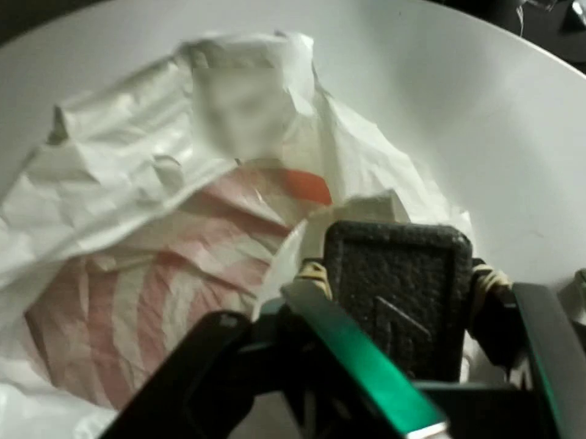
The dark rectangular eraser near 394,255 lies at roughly 14.3 cm from the camera.
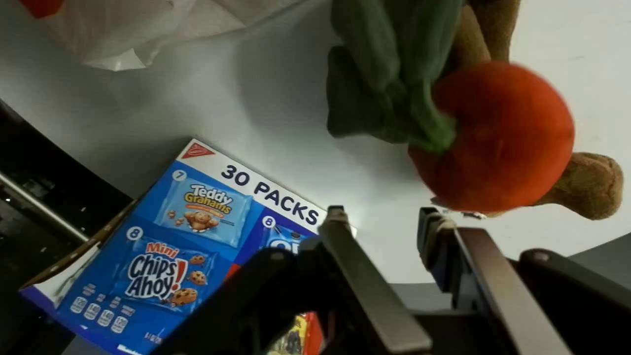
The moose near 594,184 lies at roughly 20.7 cm from the camera.
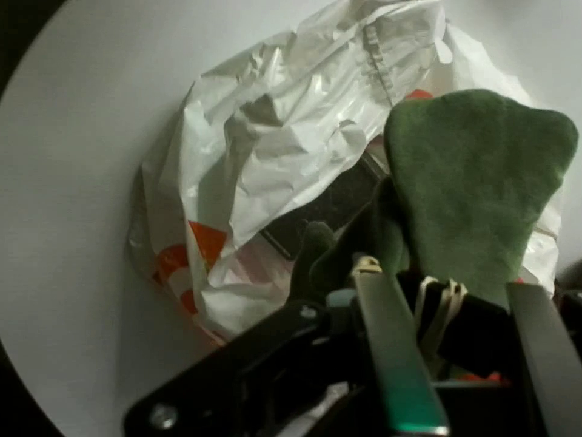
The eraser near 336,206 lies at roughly 38.6 cm from the camera.
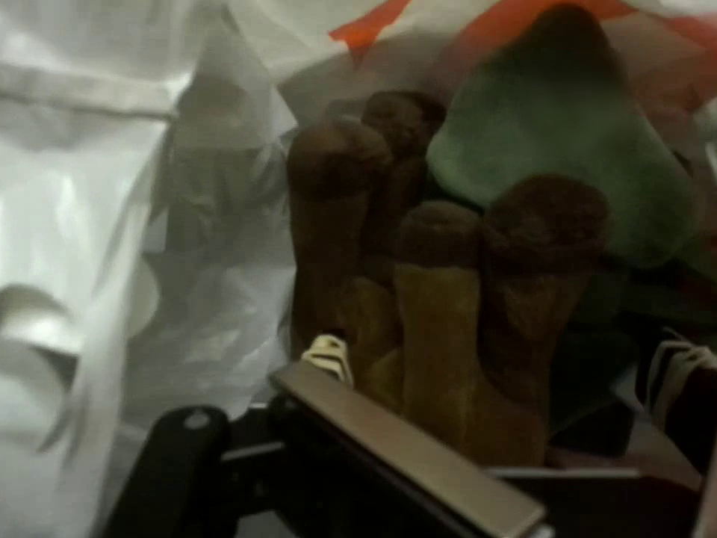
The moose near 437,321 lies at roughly 17.2 cm from the camera.
